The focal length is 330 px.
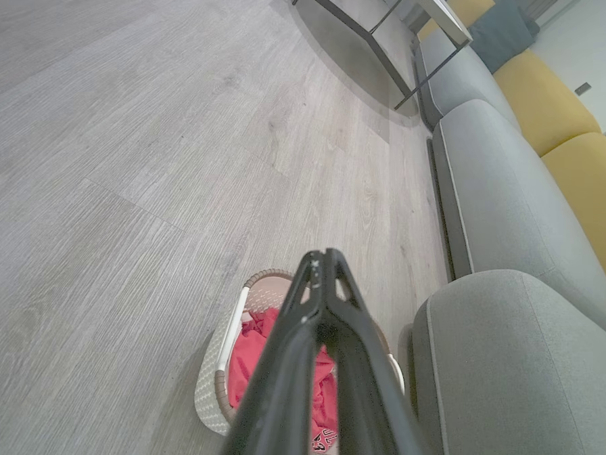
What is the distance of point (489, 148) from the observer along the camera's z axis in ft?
4.26

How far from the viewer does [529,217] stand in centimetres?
98.3

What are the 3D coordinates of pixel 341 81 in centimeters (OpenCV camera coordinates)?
(17.4, -66.4, 145.6)

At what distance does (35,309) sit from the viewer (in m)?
0.46

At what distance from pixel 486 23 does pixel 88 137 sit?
9.822ft

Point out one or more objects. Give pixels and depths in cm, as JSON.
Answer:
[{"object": "basket", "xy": [207, 396], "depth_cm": 43.5}]

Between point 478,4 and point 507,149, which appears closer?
point 507,149

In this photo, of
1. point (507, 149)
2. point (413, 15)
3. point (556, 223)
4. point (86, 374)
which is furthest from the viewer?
point (413, 15)

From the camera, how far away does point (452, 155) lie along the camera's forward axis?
1455mm

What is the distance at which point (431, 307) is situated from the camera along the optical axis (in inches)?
29.90

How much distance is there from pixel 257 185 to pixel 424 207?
782 mm

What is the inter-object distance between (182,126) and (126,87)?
136 millimetres

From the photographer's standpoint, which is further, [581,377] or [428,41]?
[428,41]

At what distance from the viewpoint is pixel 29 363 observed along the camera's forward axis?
1.383 feet

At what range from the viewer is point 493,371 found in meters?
0.58

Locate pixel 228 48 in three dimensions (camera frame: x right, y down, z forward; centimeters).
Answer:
(-23.9, -57.3, 104.6)

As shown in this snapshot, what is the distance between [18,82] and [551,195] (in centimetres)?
160.2

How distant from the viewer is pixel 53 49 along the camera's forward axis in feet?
2.21
